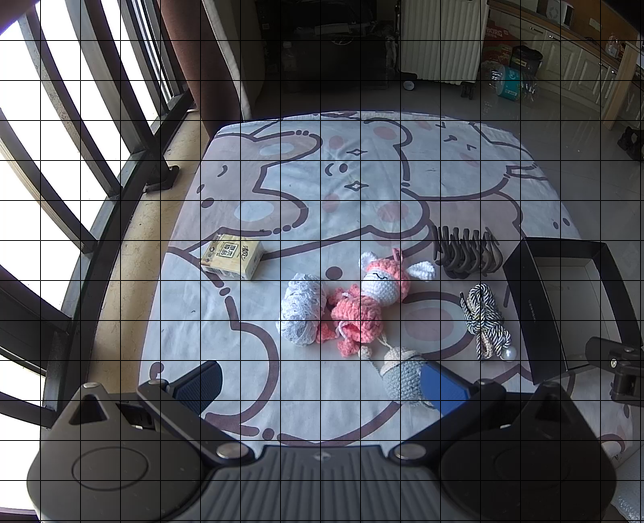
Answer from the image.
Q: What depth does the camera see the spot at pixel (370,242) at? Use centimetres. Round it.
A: around 41 centimeters
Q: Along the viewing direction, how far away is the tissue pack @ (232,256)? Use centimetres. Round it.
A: around 38 centimeters
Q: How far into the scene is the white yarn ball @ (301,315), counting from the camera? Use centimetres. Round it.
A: around 32 centimeters
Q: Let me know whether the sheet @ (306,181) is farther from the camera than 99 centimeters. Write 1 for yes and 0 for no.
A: 0
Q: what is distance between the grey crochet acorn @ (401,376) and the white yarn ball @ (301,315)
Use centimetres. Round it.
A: around 12 centimeters
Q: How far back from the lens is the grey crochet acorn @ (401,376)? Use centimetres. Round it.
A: around 28 centimeters
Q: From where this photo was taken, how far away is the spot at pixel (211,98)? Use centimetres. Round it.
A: around 54 centimeters
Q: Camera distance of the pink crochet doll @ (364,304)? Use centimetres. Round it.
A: around 31 centimeters
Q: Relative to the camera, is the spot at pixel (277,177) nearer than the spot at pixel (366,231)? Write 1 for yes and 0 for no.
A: 0
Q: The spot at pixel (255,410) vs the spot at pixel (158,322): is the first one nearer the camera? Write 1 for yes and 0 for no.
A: 1
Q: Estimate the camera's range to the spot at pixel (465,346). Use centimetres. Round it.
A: around 33 centimeters
